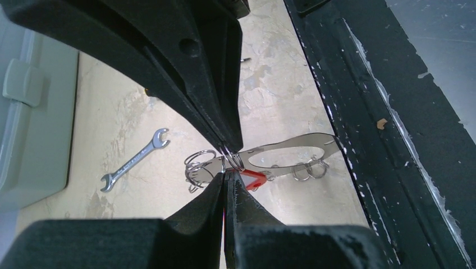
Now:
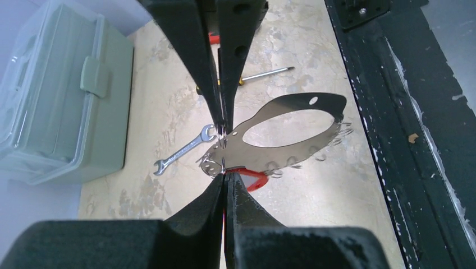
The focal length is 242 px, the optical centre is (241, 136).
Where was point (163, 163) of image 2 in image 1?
[111, 178]
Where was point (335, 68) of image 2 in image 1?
[294, 56]
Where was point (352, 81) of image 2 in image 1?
[312, 68]
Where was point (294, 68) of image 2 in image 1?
[250, 59]
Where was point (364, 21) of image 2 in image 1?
[320, 3]
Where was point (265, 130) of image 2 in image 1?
hidden
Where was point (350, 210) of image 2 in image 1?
[320, 212]
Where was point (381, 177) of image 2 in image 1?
[352, 171]
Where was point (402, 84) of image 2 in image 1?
[364, 66]
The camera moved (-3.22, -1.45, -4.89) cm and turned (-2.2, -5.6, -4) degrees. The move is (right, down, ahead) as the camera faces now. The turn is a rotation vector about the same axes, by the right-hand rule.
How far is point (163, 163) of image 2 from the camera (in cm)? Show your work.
Same point in image 1: (111, 178)
Lens distortion: small
Corrected for the turn = (111, 178) rotated by (2.2, 5.6, 4) degrees = (138, 159)
Disparity in x = 138 - 163 = -25 px
Pixels from centre = 138 - 241 = -103 px
Depth = (focal length × move right - pixels from centre × move ahead) / disparity = (242 × (-3.22) - (-103) × (-4.89)) / (-25) = (-779.24 - 503.67) / (-25) = -1282.91 / (-25) = 51.3 cm
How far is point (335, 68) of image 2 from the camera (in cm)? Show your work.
Same point in image 1: (294, 56)
Lens distortion: small
Corrected for the turn = (294, 56) rotated by (2.2, 5.6, 4) degrees = (326, 48)
Disparity in y = 48 - 68 = -20 px
Pixels from centre = 48 - 136 = -88 px
Depth = (focal length × move down - pixels from centre × move ahead) / disparity = (242 × (-1.45) - (-88) × (-4.89)) / (-20) = (-350.9 - 430.32) / (-20) = -781.22 / (-20) = 39.1 cm
